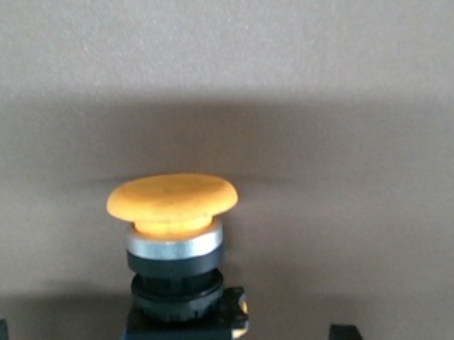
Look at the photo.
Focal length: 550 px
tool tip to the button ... 1.3cm
